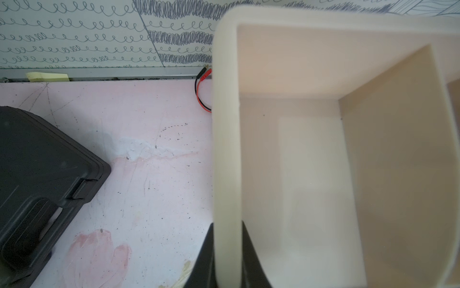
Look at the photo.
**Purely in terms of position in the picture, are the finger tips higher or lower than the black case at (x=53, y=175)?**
lower

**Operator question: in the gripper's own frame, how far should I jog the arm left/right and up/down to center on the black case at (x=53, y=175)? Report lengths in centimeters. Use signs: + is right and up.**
(-26.3, -6.7)

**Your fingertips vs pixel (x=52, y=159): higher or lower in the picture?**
lower

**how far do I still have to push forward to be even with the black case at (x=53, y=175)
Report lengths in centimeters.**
13.3

